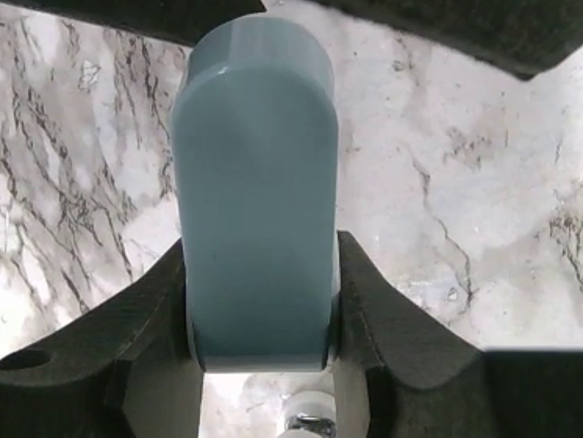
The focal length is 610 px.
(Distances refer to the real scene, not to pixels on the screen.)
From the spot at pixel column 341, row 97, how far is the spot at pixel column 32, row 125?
0.123 m
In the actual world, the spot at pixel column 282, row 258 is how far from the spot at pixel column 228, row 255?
0.007 m
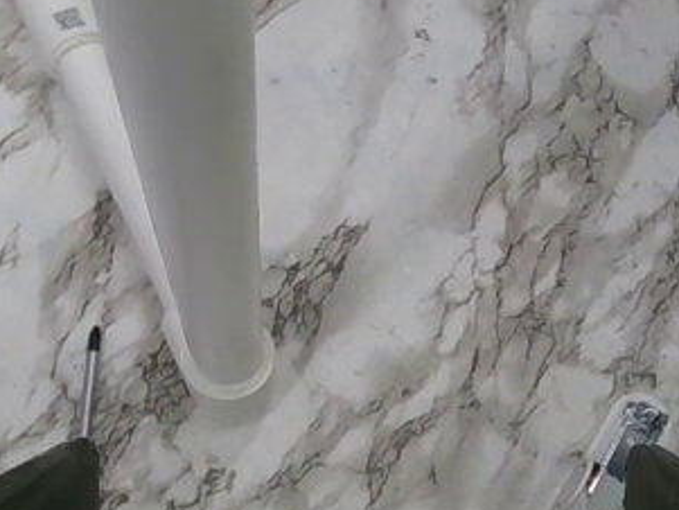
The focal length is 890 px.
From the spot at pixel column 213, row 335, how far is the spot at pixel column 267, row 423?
0.102 m
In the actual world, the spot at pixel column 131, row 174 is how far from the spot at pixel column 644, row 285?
0.226 m
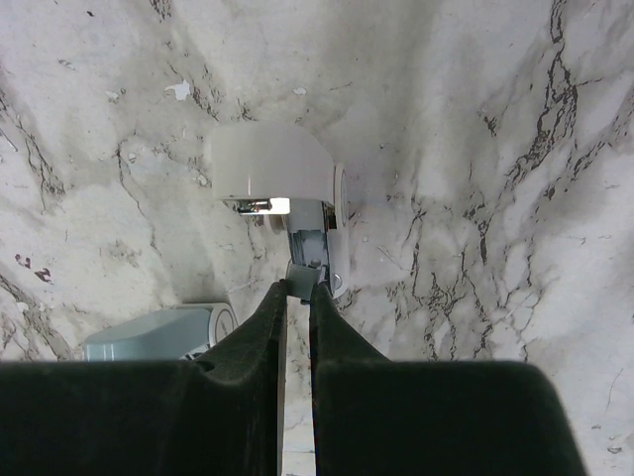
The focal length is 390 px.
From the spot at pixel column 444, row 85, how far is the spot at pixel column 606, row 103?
0.053 m
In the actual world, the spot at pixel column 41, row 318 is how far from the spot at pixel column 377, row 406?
0.254 m
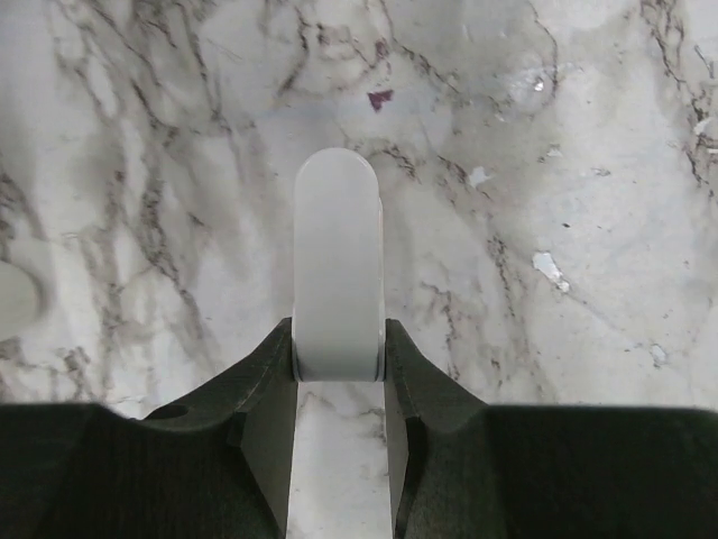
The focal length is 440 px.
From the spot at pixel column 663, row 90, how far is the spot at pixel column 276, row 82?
0.137 m
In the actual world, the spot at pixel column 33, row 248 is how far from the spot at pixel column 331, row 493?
0.169 m
